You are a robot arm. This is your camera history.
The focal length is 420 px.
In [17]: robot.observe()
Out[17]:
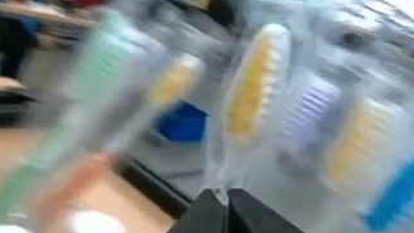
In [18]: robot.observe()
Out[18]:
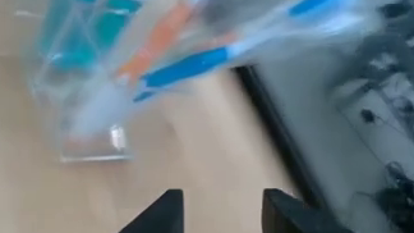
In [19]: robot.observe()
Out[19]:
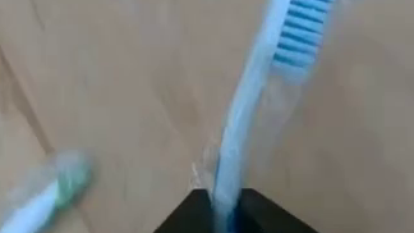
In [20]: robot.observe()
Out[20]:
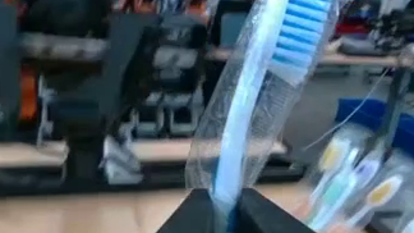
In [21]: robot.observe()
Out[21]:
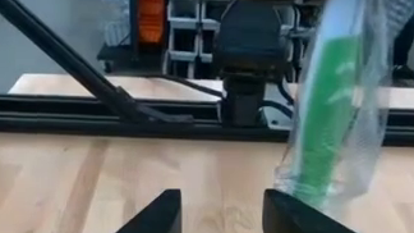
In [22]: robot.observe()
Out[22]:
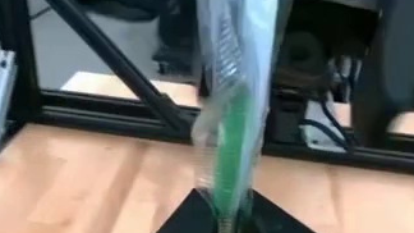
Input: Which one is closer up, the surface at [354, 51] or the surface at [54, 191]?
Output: the surface at [354, 51]
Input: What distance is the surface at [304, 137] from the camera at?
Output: roughly 21.8 in
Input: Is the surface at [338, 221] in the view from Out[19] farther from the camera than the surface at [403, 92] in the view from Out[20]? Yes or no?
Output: no
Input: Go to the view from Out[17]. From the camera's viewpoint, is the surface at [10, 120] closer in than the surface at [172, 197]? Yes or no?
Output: no
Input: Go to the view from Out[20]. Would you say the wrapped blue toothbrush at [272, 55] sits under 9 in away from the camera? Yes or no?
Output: yes
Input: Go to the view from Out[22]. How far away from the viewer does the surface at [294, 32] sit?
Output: roughly 6.1 in
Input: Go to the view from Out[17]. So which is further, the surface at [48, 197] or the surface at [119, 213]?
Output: the surface at [119, 213]
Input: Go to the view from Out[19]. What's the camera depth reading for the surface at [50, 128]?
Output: roughly 6.2 in
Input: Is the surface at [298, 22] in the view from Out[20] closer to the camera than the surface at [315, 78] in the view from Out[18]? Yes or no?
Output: yes
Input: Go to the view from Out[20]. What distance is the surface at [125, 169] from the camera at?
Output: roughly 23.7 in
